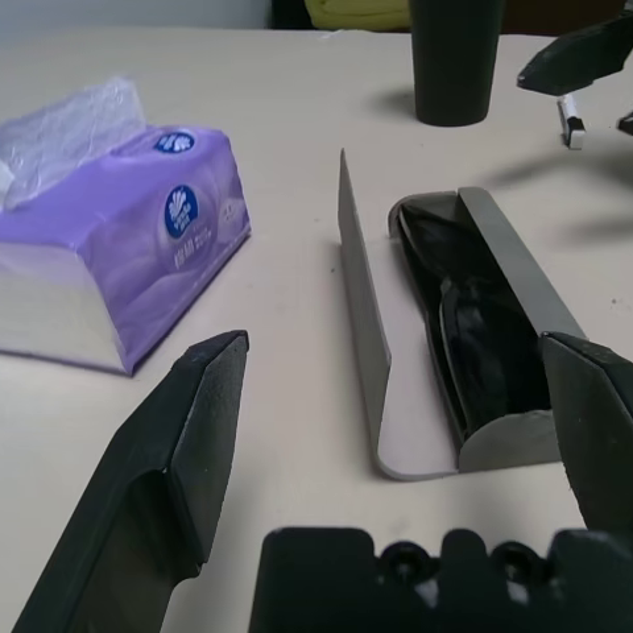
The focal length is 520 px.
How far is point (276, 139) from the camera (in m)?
0.43
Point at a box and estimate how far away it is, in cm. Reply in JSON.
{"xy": [77, 277], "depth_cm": 18.8}
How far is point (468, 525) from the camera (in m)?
0.15
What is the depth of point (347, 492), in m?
0.17
